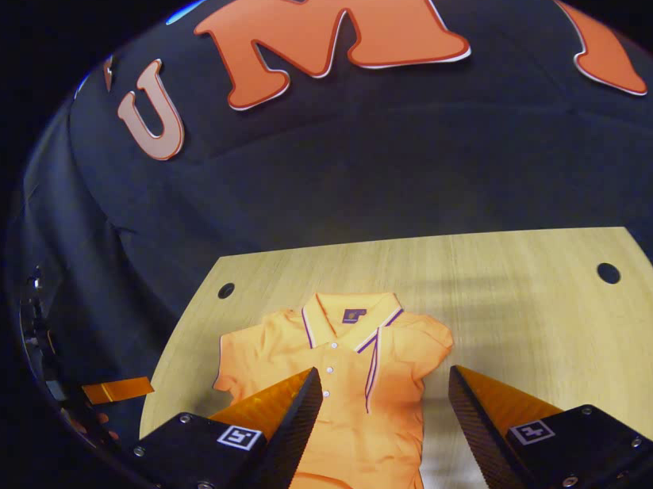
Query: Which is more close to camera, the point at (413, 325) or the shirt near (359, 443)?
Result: The shirt near (359, 443)
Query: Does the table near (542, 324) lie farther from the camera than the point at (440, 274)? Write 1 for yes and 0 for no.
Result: 0
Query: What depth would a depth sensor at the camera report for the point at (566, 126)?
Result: 197 millimetres
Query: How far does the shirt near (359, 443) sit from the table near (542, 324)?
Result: 308 millimetres
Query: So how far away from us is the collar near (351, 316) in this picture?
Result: 390 millimetres
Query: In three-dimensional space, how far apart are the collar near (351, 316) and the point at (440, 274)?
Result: 170 millimetres
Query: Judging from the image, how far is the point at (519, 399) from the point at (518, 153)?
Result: 369 millimetres
